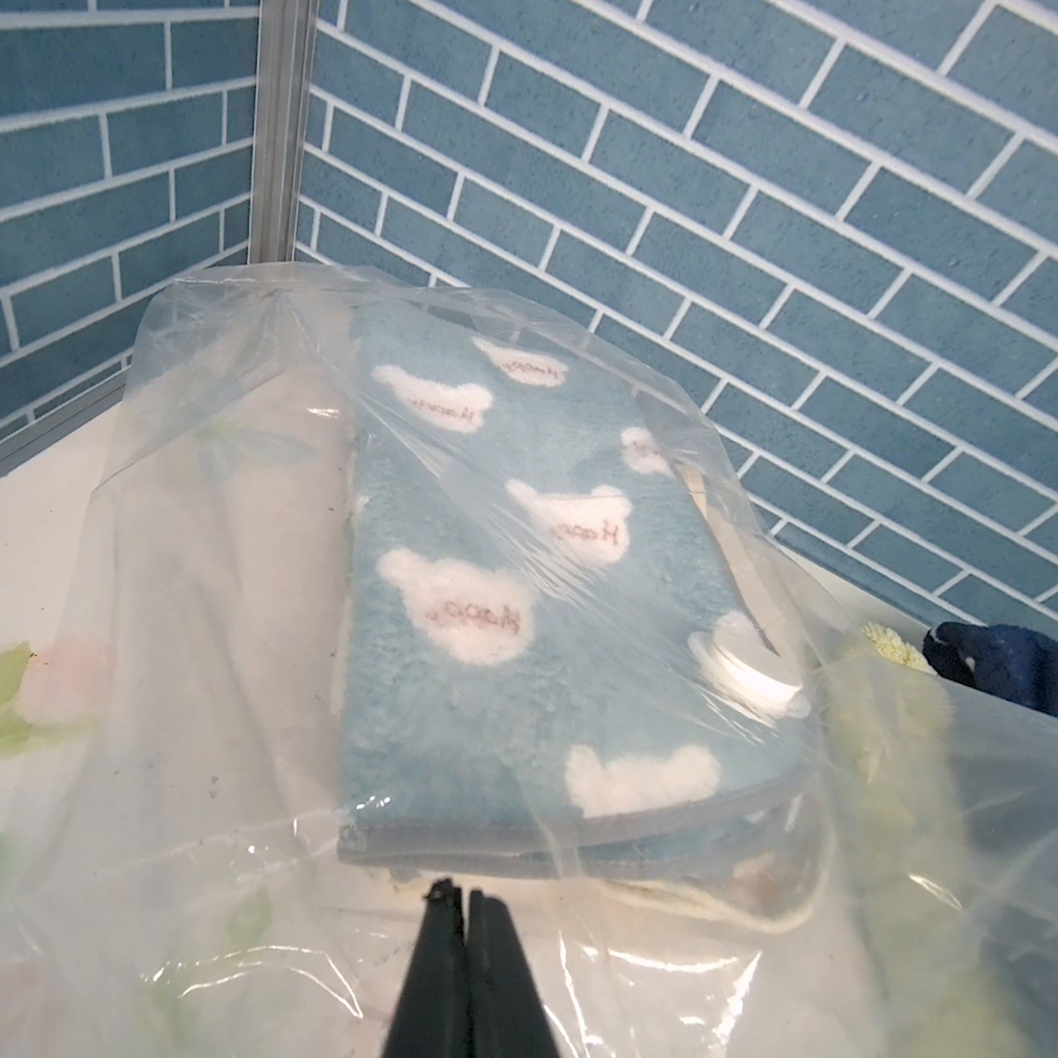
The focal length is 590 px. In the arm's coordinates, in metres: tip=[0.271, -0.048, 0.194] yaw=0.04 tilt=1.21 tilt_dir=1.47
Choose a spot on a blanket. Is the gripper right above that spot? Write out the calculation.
Blanket: pixel (512, 586)
Going straight down, the gripper lands at: (294, 1030)
Offset right in the image ≈ 0.060 m
Offset up in the image ≈ 0.149 m
Image right, in the arm's axes = (cos(yaw), sin(yaw)) = (cos(0.04), sin(0.04)) = (0.999, 0.040)
Image up, in the arm's axes = (-sin(yaw), cos(yaw)) = (-0.040, 0.999)
Move = offset right × image right + offset up × image up = 0.060 × (0.999, 0.040) + 0.149 × (-0.040, 0.999) = (0.054, 0.151) m
Goal = tip + move = (0.271, -0.048) + (0.054, 0.151) = (0.325, 0.103) m
Length of the move = √(0.054² + 0.151²) = 0.160 m
Lined up (within 0.02 m)? 0.160 ≥ 0.02, so no
